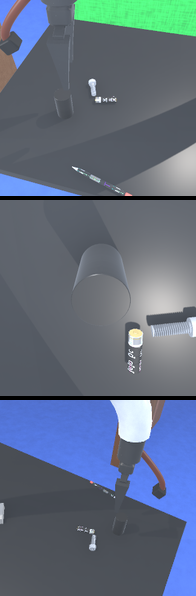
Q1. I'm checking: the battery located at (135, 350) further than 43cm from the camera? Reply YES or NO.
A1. NO

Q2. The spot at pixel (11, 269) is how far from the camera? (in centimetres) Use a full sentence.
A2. As far as I can tell, the spot at pixel (11, 269) is 19.3cm from the camera.

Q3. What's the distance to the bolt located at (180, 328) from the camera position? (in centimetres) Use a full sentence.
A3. The camera's distance to the bolt located at (180, 328) comes out to 20.5cm.

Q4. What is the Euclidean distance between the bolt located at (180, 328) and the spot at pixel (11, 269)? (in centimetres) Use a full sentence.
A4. distance from the bolt located at (180, 328) to the spot at pixel (11, 269) is roughly 16.3cm

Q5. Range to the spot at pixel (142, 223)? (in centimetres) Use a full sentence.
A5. Along the camera's viewing axis, the spot at pixel (142, 223) is 17.2cm out.

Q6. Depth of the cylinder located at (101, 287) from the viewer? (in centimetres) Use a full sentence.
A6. The depth at the cylinder located at (101, 287) is 12.7cm.

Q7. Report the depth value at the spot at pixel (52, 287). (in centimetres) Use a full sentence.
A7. The camera is separated from the spot at pixel (52, 287) by 20.1cm.

